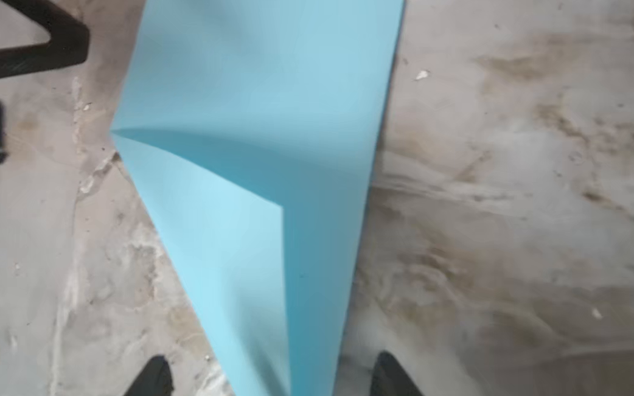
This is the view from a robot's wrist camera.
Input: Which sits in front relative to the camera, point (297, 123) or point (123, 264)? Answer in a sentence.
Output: Point (297, 123) sits closer.
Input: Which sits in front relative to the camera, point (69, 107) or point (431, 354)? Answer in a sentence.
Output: Point (431, 354) sits closer.
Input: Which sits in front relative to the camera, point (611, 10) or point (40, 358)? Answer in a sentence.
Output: Point (611, 10) sits closer.
